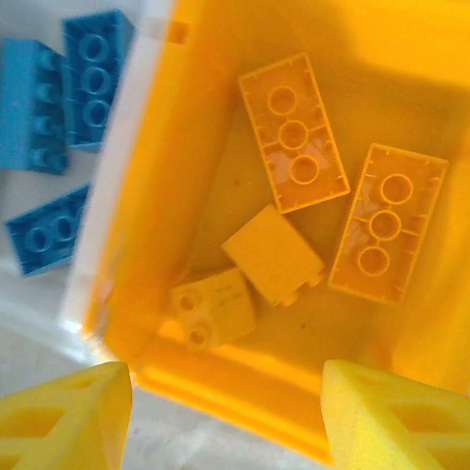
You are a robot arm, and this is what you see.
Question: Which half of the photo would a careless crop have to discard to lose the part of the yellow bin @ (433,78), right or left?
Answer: right

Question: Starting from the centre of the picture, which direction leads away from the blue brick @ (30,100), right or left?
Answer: right

